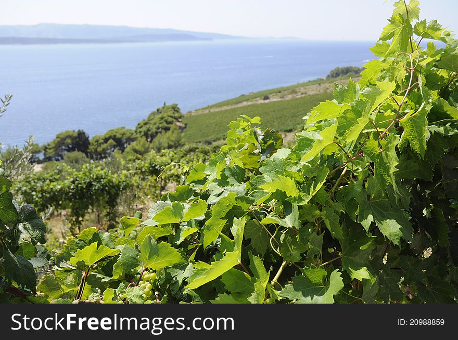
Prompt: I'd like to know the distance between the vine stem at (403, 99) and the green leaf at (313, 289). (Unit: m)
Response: 0.496 m

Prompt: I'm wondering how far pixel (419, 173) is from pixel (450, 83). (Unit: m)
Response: 0.298 m

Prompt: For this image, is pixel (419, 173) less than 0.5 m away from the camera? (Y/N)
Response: N

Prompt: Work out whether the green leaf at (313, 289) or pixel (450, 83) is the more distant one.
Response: pixel (450, 83)

